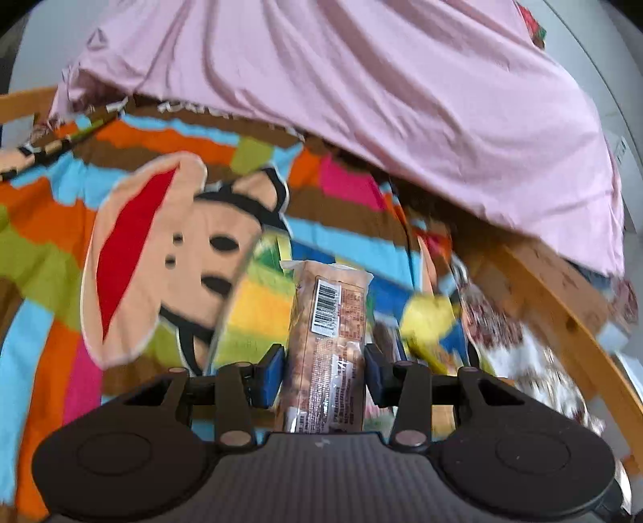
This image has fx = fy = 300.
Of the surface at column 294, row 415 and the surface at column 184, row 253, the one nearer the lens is the surface at column 294, row 415.
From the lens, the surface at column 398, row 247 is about 52.4 cm away.
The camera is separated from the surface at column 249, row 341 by 32.8 cm.
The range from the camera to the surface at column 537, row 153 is 49.8 cm.
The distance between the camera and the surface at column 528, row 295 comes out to 53.7 cm.
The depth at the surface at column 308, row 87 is 51.0 cm.
